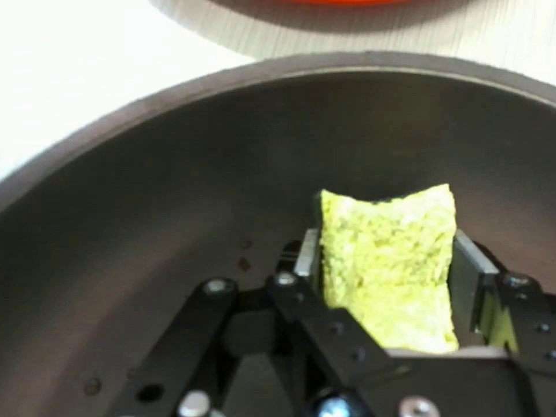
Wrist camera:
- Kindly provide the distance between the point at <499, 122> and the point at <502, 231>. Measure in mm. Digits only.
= 47
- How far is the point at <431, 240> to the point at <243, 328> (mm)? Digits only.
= 72
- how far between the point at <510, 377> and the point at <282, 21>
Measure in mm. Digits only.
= 160
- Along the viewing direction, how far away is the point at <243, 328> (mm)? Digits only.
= 112
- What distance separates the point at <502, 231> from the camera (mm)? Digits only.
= 164
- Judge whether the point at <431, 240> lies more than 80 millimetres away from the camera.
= Yes
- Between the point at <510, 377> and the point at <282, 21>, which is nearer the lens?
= point at <510, 377>
